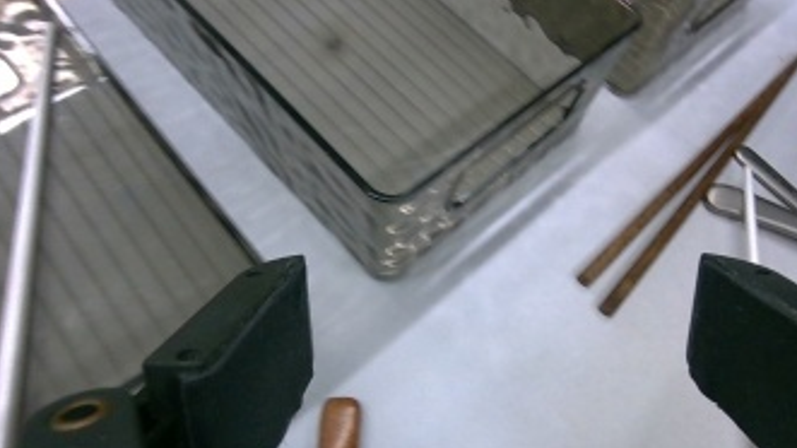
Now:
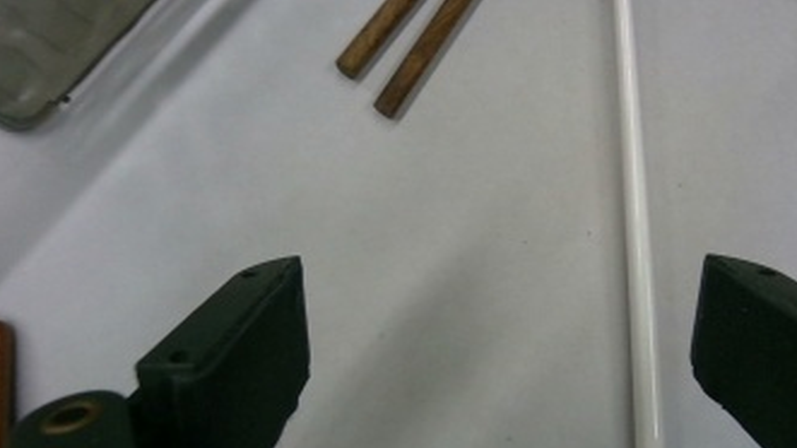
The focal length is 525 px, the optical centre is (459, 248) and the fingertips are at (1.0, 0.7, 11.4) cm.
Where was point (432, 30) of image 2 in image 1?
[638, 266]
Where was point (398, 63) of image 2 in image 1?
[615, 282]
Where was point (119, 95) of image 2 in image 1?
[440, 267]
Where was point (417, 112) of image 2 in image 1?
[623, 315]
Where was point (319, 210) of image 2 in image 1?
[558, 367]
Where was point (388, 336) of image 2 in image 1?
out of view
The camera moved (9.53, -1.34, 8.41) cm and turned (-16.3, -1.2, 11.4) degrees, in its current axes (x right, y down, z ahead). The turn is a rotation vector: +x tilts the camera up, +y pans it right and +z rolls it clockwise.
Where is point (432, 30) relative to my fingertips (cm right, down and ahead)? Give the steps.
Same point in image 1: (638, 266)
Lens distortion: small
Corrected for the turn = (638, 266) rotated by (16.3, 1.2, -11.4) degrees = (643, 75)
Shift in x = 643 - 432 = 211 px
Pixels from centre = 643 - 459 = 184 px
Depth = (focal length · move right - pixels from centre · move ahead) / shift = (525 · 9.53 - 184 · 8.41) / 211 = (5003.25 - 1547.44) / 211 = 3455.81 / 211 = 16.4 cm
Right of the camera = (x - centre x) · depth / focal length = (432 - 459) · 16.4 / 525 = -0.8 cm
Down from the camera = (y - centre y) · depth / focal length = (30 - 248) · 16.4 / 525 = -6.8 cm
Offset = (right, down, depth) - fingertips = (-0.8, -6.8, 16.4) - (1.0, 0.7, 11.4) = (-1.8, -7.5, 5.0) cm
Between the fingers? no
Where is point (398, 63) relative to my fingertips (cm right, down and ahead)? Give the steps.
Same point in image 1: (615, 282)
Lens distortion: small
Corrected for the turn = (615, 282) rotated by (16.3, 1.2, -11.4) degrees = (621, 97)
Shift in x = 621 - 398 = 223 px
Pixels from centre = 621 - 459 = 162 px
Depth = (focal length · move right - pixels from centre · move ahead) / shift = (525 · 9.53 - 162 · 8.41) / 223 = (5003.25 - 1362.42) / 223 = 3640.83 / 223 = 16.3 cm
Right of the camera = (x - centre x) · depth / focal length = (398 - 459) · 16.3 / 525 = -1.9 cm
Down from the camera = (y - centre y) · depth / focal length = (63 - 248) · 16.3 / 525 = -5.7 cm
Offset = (right, down, depth) - fingertips = (-1.9, -5.7, 16.3) - (1.0, 0.7, 11.4) = (-2.9, -6.4, 4.9) cm
Between the fingers? no
